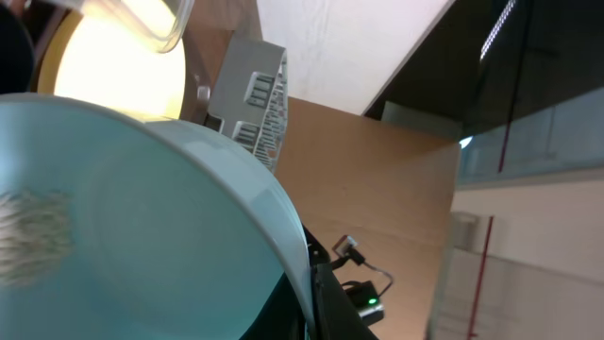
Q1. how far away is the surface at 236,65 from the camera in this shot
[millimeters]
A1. 551

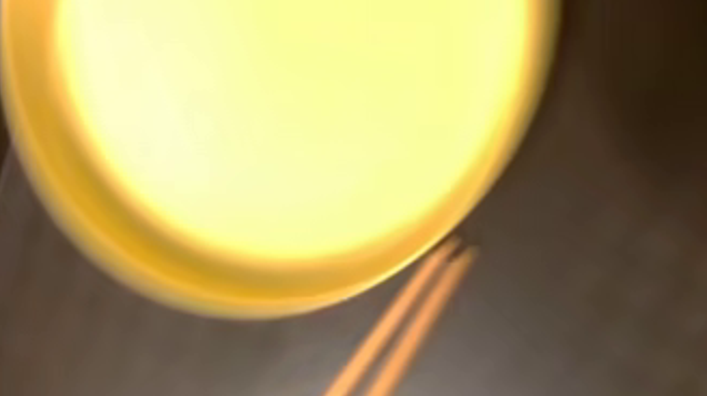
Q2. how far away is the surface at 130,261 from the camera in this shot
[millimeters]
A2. 251

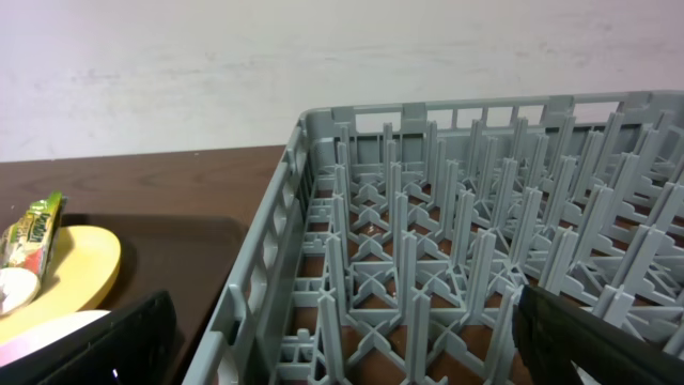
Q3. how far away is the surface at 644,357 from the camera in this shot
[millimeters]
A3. 62

